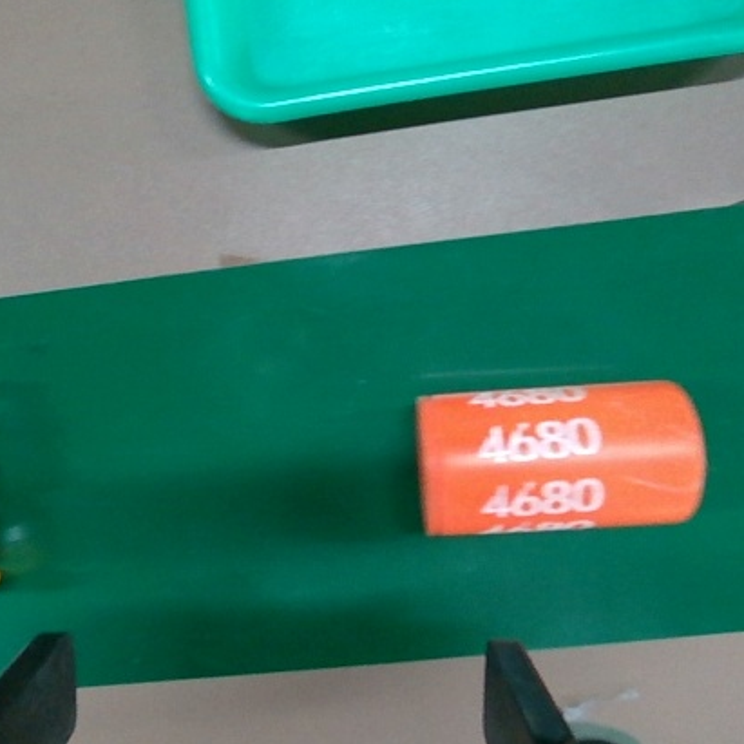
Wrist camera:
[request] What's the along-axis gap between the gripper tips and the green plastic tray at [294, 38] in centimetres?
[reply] 17 cm.
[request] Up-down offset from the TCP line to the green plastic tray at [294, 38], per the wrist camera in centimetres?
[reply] Up: 20 cm.
